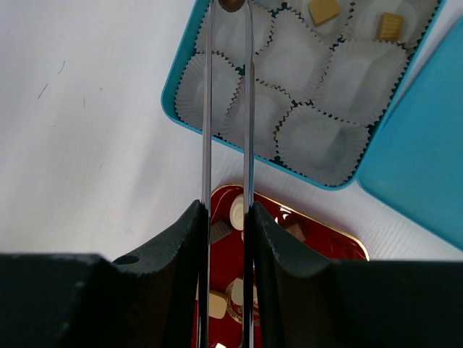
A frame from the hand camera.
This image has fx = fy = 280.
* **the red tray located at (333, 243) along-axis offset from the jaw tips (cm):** 4
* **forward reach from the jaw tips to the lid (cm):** 9
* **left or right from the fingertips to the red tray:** right
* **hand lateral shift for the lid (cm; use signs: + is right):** 17
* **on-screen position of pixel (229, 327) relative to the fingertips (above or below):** below
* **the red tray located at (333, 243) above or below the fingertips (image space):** below
